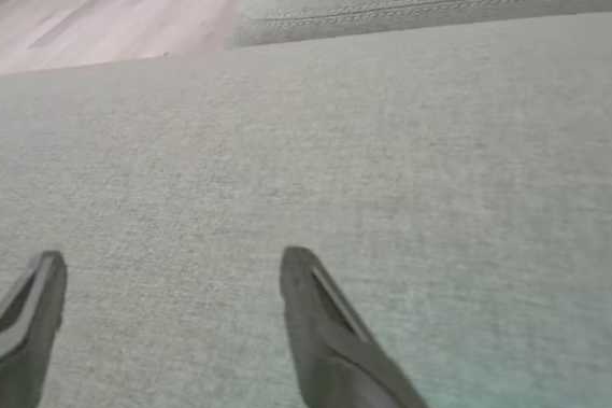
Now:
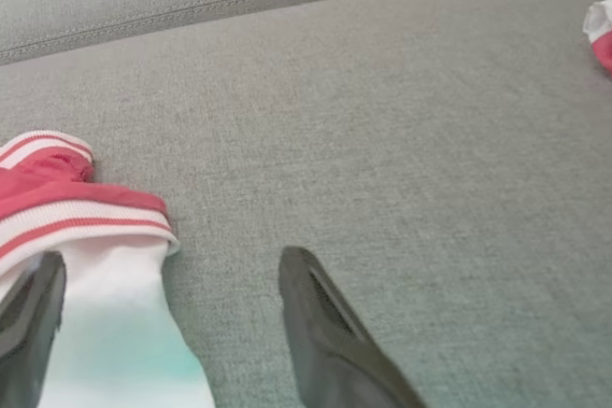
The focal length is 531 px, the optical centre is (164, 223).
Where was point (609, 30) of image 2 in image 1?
out of view
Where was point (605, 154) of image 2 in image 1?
out of view
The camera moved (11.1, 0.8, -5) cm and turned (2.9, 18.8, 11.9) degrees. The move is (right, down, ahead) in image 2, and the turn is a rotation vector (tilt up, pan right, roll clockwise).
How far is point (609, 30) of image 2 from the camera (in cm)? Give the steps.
Same point in image 1: out of view, so can't triangulate
Depth ≈ 20.6 cm
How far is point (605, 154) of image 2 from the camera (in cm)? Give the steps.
Same point in image 1: out of view, so can't triangulate
Depth ≈ 17.0 cm
